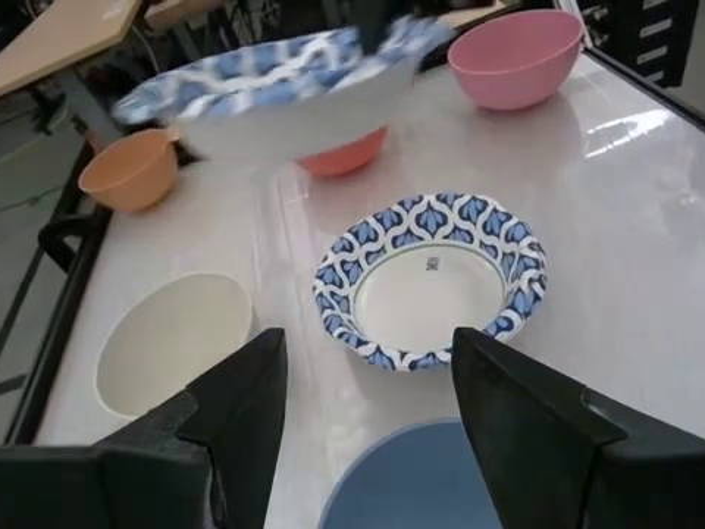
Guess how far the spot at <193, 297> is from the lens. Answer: 43.8 centimetres
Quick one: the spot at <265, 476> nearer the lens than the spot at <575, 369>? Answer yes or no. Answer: yes
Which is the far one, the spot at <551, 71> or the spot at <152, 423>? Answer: the spot at <551, 71>
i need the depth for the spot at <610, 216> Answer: 43.0 centimetres
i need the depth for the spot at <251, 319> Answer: 37.8 centimetres
